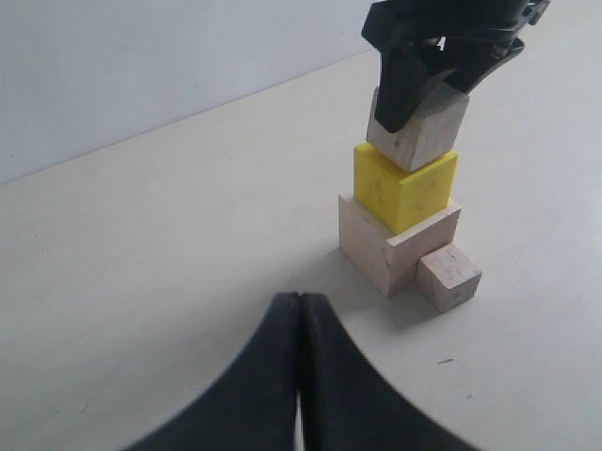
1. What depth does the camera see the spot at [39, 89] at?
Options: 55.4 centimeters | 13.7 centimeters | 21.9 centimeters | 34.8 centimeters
55.4 centimeters
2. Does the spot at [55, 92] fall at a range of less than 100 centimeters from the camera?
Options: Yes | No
Yes
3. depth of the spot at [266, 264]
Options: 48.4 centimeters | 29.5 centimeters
48.4 centimeters
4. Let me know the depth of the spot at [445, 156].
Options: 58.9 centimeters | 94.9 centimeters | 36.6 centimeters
36.6 centimeters
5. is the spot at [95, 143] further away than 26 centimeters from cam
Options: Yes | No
Yes
